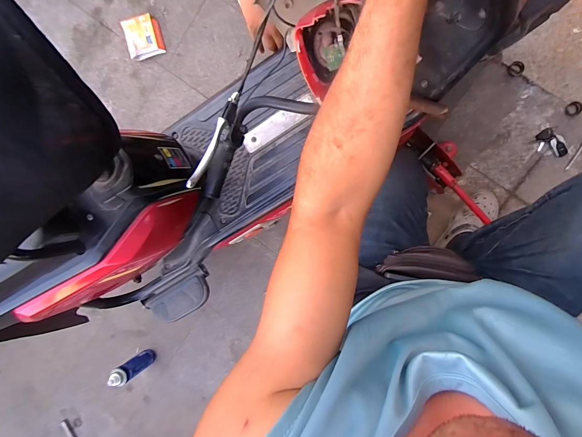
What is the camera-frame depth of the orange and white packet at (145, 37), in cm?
101.1
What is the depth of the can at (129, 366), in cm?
97.5
